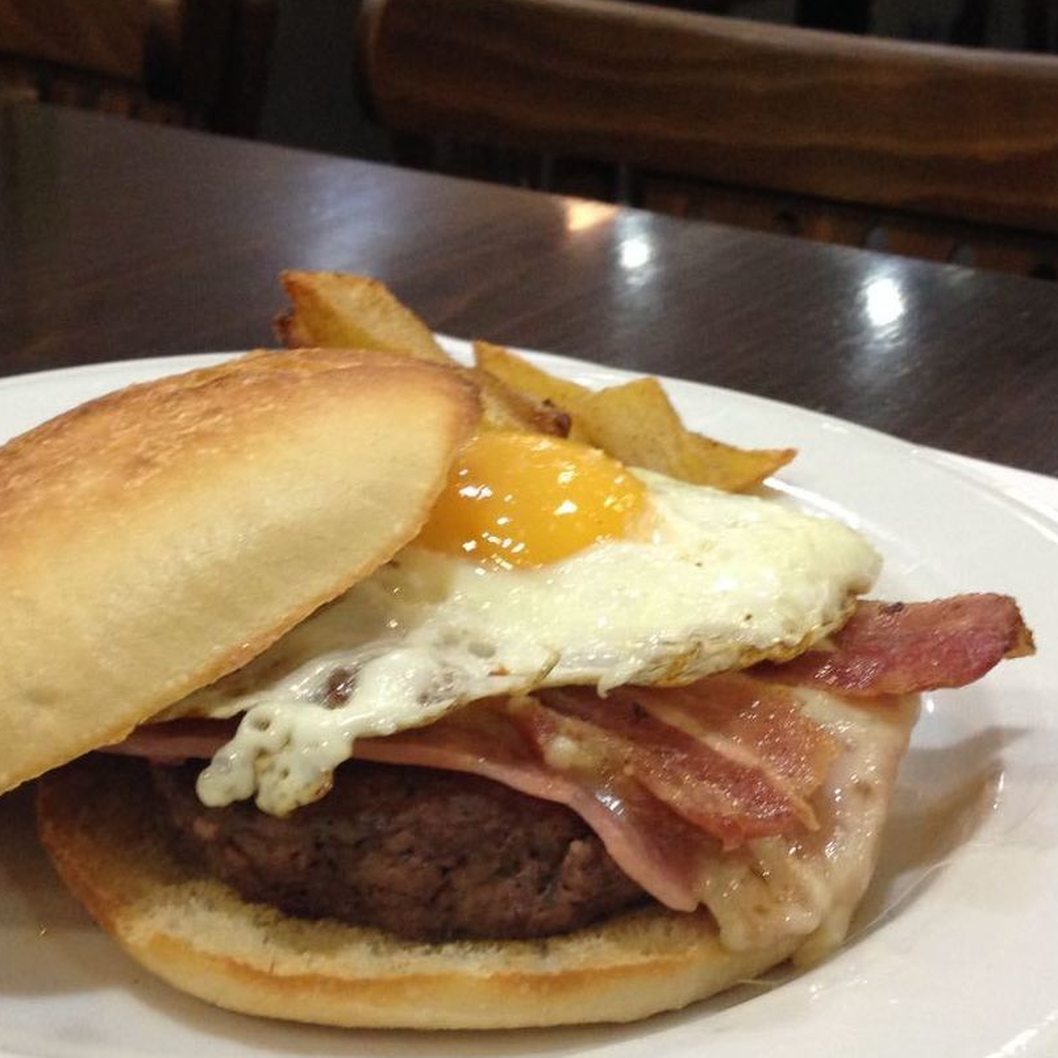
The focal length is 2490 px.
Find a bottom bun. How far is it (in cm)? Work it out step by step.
Pixel: (350, 954)
Edges: (67, 886), (808, 954)
Apparent span = √((808 − 67)² + (954 − 886)²) = 744 px
Physical span ≈ 10.0 cm
Depth = focal length × physical span / apparent span = 2490 × 10.0 / 744 = 33.5 cm
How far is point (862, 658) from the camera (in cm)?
36.4
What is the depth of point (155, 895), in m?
0.35
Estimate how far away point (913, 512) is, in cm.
42.6
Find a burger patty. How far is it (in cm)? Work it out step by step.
Pixel: (404, 854)
Edges: (166, 821), (644, 892)
Apparent span = √((644 − 166)² + (892 − 821)²) = 483 px
Physical span ≈ 6.6 cm
Depth = focal length × physical span / apparent span = 2490 × 6.6 / 483 = 34.0 cm
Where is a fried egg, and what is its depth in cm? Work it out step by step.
Pixel: (532, 609)
Edges: (169, 716), (846, 528)
Apparent span = √((846 − 169)² + (716 − 528)²) = 703 px
Physical span ≈ 10.0 cm
Depth = focal length × physical span / apparent span = 2490 × 10.0 / 703 = 35.4 cm
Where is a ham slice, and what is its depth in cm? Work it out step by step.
Pixel: (719, 765)
Edges: (116, 752), (1027, 652)
Apparent span = √((1027 − 116)² + (752 − 652)²) = 916 px
Physical span ≈ 12.7 cm
Depth = focal length × physical span / apparent span = 2490 × 12.7 / 916 = 34.5 cm
